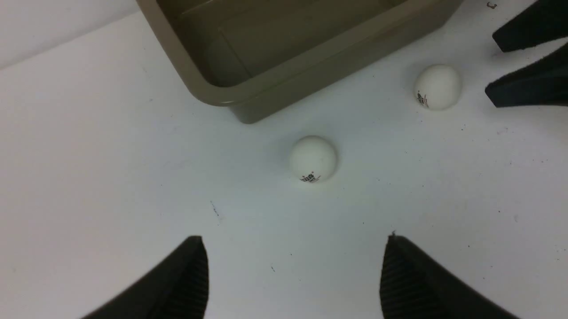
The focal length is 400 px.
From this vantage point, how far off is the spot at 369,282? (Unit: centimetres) 31.1 centimetres
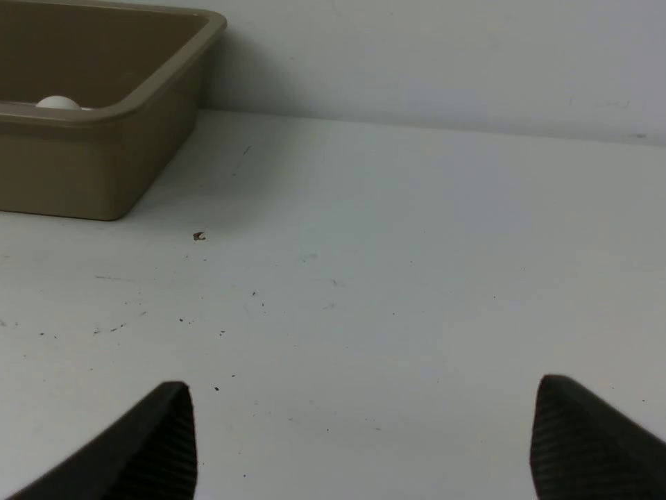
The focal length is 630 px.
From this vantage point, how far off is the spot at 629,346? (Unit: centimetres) 35.7 centimetres
